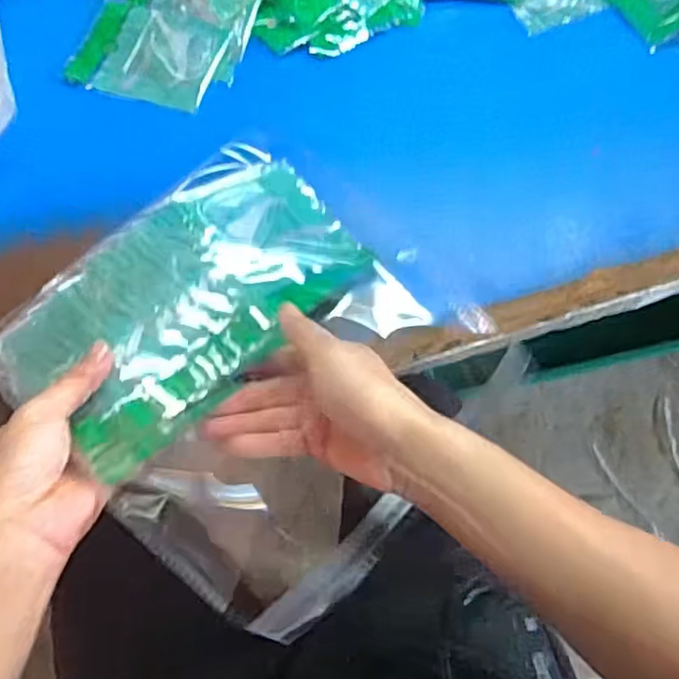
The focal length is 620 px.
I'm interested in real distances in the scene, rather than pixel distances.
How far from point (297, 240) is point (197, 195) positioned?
8.8cm

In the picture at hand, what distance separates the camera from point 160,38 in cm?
58.4

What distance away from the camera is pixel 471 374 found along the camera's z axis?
1.240m

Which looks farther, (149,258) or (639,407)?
(639,407)

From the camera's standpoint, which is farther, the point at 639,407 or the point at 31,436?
the point at 639,407

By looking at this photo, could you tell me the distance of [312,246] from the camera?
495 mm

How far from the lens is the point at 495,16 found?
0.605 metres

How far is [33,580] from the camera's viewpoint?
35.0 cm

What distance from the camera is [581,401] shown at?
3.961 ft

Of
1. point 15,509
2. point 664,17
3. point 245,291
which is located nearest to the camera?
point 15,509

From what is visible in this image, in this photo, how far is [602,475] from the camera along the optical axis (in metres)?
1.174

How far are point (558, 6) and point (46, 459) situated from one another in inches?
24.02

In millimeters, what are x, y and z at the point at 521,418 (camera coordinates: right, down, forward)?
(357, 152, 1223)

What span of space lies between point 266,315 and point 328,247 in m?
0.085

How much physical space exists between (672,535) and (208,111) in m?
1.074

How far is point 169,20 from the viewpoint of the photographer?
1.933 feet

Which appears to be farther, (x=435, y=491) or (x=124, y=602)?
(x=124, y=602)

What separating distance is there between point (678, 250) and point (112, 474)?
0.454m

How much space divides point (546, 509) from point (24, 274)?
47.6cm

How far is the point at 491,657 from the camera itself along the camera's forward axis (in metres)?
0.478

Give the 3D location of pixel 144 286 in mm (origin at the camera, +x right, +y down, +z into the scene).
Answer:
(-140, -39, 451)

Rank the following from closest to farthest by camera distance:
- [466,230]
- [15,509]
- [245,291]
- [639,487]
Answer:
[15,509] < [245,291] < [466,230] < [639,487]

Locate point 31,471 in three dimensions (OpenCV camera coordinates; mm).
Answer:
(-170, 72, 359)
